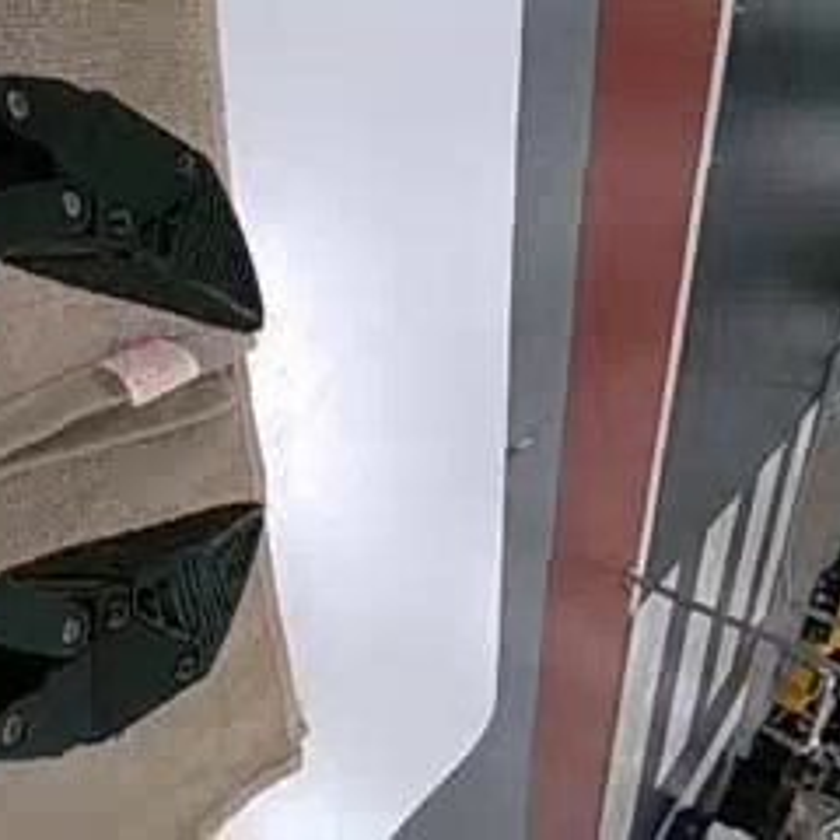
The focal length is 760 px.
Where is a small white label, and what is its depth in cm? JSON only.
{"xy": [155, 365], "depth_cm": 28.7}
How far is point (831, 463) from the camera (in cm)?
733.2
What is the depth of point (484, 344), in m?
0.50
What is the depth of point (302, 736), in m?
0.44
